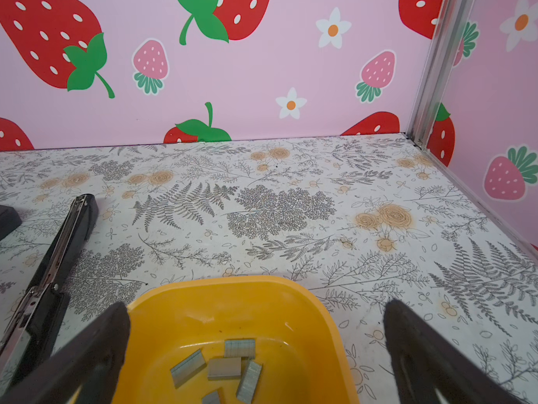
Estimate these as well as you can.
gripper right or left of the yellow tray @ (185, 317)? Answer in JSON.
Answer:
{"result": "right"}
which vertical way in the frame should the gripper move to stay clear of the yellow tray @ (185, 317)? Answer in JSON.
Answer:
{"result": "up"}
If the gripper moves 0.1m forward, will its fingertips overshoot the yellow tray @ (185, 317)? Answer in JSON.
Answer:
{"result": true}
